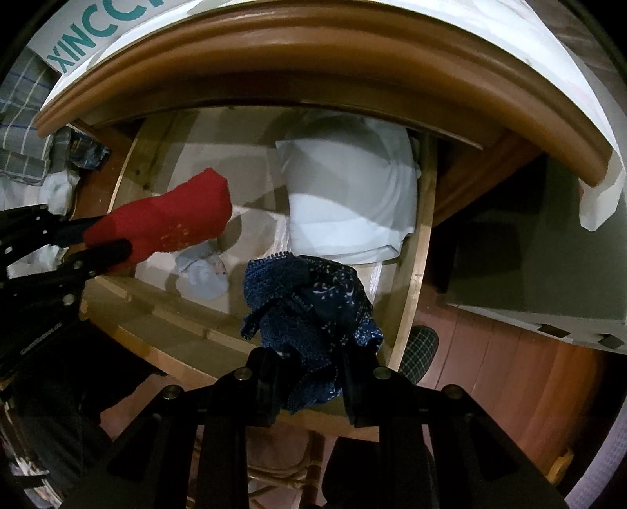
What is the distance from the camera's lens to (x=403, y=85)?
0.09m

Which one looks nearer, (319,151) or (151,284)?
(319,151)

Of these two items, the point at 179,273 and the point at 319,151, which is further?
the point at 179,273

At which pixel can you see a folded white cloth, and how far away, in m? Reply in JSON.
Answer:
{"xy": [353, 196], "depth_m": 0.189}

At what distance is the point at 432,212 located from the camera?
179mm

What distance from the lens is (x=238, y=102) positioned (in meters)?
0.13

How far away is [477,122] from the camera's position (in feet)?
0.29

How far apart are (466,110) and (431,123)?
0.085 feet

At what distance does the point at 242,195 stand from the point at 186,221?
12.4 centimetres

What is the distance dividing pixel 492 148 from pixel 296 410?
0.18m

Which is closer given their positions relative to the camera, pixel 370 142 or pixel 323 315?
pixel 323 315

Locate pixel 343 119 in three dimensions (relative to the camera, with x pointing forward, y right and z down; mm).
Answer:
(195, 28, -136)

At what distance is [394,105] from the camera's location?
4.14 inches

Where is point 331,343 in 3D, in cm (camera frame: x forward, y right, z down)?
(9.9, 0.8, 3.3)

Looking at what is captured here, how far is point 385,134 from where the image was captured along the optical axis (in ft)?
0.65

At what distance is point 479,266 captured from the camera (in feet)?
0.96

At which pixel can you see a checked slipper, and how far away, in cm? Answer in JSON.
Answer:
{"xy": [421, 352], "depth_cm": 42.6}

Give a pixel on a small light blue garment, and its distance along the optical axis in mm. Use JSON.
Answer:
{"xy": [202, 280], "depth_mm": 267}

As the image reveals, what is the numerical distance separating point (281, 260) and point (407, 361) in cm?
40.6

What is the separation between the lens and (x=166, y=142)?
0.28 m
